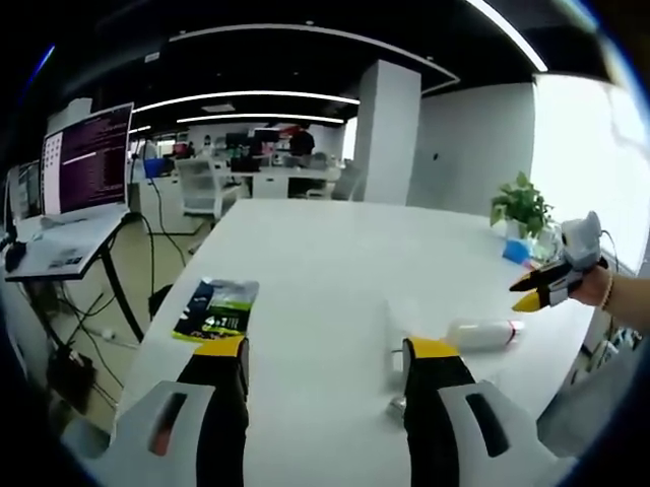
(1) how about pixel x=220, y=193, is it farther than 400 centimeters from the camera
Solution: No.
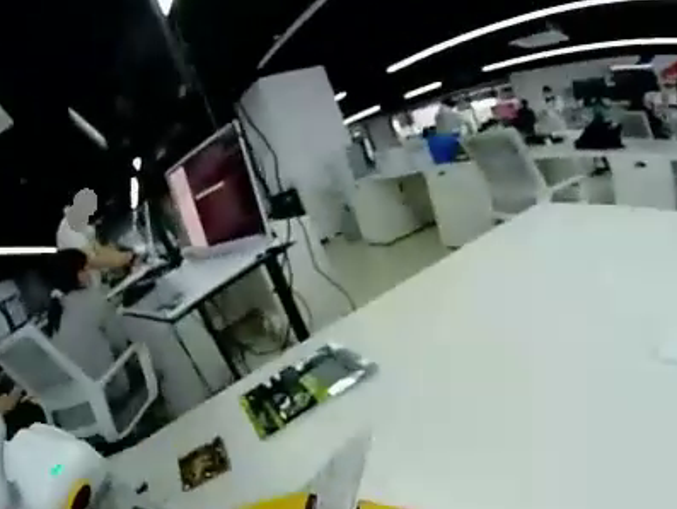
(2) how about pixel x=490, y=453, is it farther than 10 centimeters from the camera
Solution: Yes.
